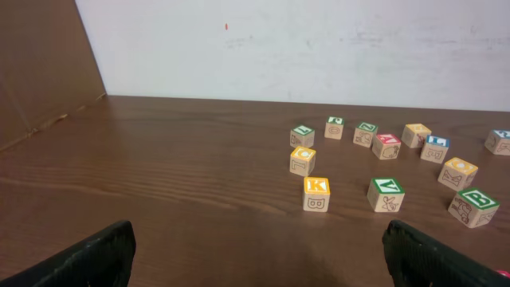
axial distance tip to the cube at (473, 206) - 15.4 centimetres
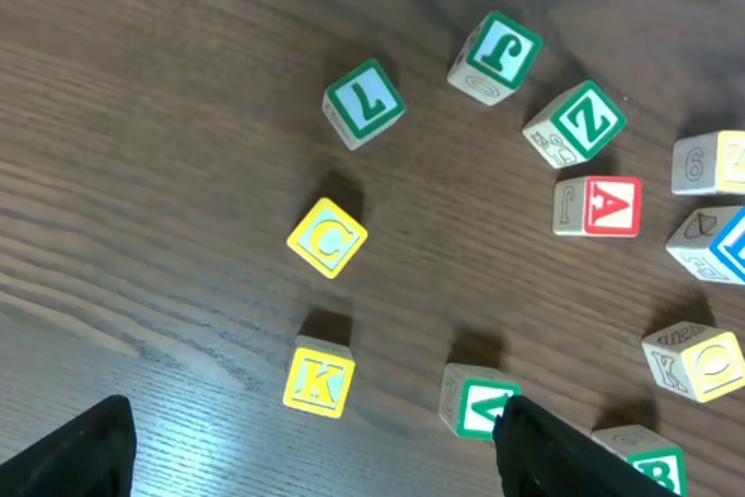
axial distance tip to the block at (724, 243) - 15.4 centimetres
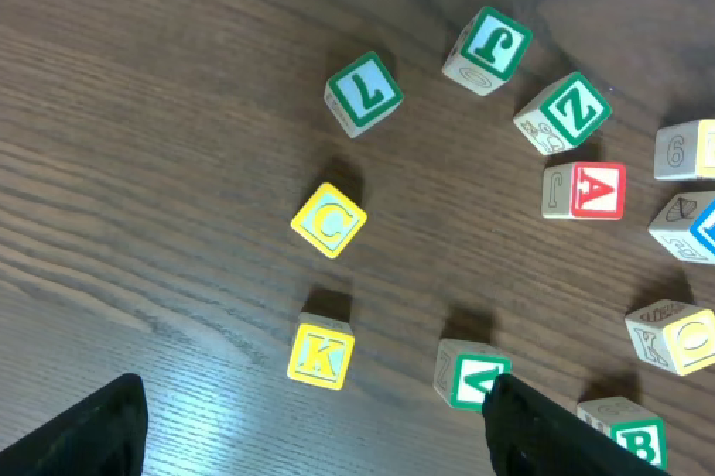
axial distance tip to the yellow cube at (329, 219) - 14.8 centimetres
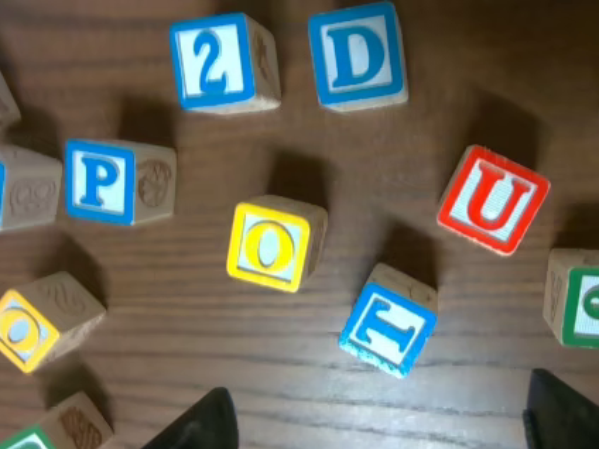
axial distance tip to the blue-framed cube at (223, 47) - 10.3 centimetres
